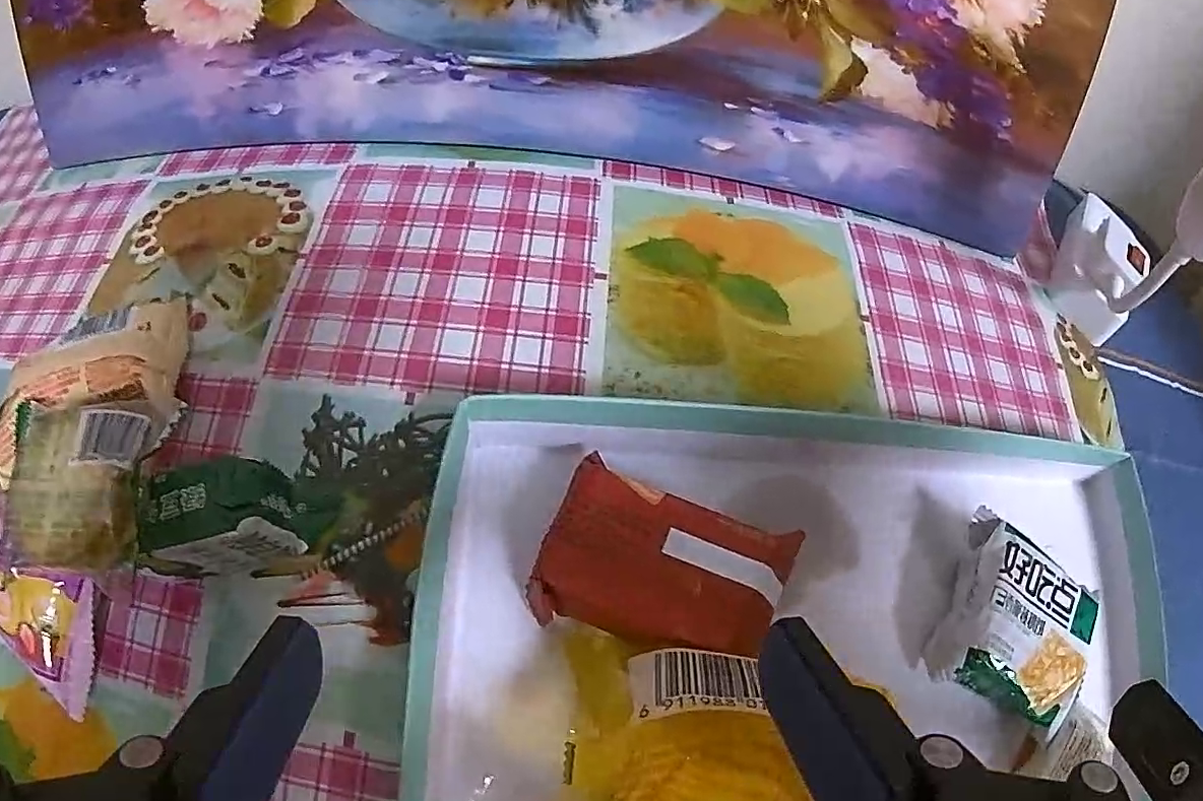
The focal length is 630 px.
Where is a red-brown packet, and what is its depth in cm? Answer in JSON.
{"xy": [661, 562], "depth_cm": 17.1}
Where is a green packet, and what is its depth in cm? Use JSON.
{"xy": [214, 522], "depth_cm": 15.7}
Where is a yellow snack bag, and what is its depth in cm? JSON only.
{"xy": [702, 776], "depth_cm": 12.9}
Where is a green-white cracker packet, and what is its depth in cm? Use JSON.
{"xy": [1017, 623], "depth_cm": 15.9}
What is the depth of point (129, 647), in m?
0.18
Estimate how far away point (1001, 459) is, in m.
0.20
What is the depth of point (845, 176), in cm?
25.3
